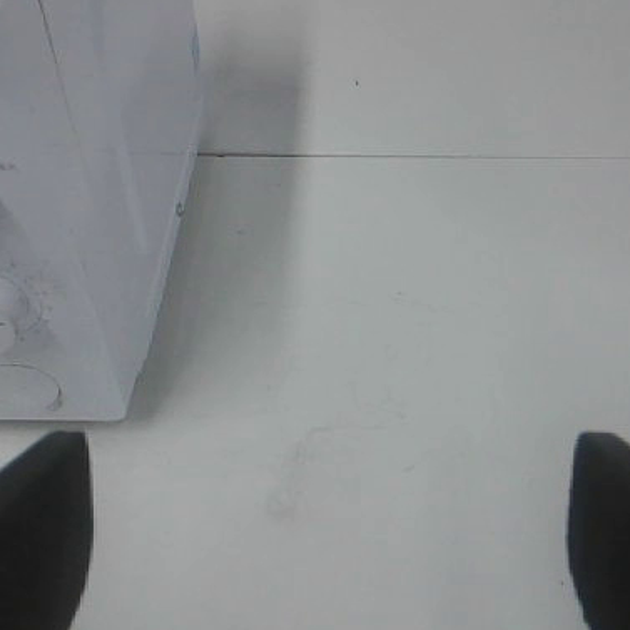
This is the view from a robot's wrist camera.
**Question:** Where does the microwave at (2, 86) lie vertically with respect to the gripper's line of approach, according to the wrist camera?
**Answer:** Up by 1.1 inches

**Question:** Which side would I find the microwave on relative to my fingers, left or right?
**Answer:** Left

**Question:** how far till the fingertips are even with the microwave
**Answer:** Approx. 7.8 inches

